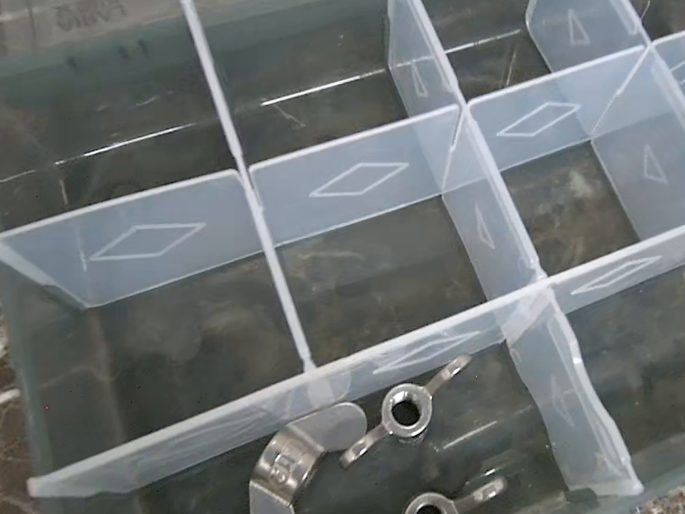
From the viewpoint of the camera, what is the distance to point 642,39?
0.189 meters

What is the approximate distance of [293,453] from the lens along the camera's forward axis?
183mm

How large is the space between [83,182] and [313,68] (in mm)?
101

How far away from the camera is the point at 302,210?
209 millimetres

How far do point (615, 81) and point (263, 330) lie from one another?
0.519 ft

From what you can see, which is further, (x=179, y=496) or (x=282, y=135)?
(x=282, y=135)

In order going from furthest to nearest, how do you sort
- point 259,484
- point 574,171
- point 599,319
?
point 574,171
point 599,319
point 259,484

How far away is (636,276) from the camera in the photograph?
0.200 m

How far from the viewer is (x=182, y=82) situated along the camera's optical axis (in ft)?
0.767

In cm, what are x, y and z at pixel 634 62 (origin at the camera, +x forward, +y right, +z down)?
(19.2, 10.5, -6.5)

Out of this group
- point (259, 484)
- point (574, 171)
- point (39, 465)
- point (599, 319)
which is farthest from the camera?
point (574, 171)

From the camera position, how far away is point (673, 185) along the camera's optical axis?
19.1 centimetres

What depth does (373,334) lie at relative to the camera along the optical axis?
215 mm

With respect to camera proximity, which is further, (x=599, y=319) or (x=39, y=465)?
(x=599, y=319)

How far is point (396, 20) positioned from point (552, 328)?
5.03 inches

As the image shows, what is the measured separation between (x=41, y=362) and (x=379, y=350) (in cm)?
10.0

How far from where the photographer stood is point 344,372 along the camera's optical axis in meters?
0.158

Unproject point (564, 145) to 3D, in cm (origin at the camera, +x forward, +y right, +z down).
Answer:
(23.5, 9.8, -4.5)

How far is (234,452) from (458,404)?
0.082 metres

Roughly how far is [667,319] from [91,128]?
0.239 meters

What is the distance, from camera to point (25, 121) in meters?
0.226

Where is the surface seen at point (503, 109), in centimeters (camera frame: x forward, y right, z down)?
(19.2, 5.7, -4.7)

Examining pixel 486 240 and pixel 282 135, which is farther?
pixel 282 135
